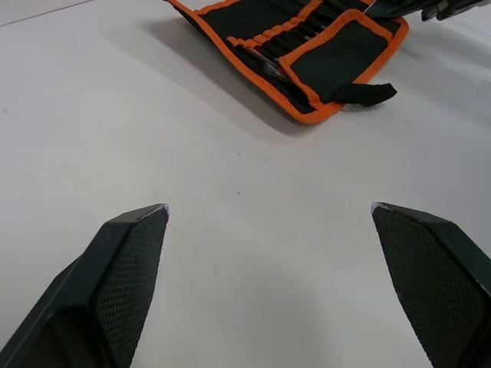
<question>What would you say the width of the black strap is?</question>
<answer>0.016m</answer>
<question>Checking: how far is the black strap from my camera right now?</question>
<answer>0.223m</answer>
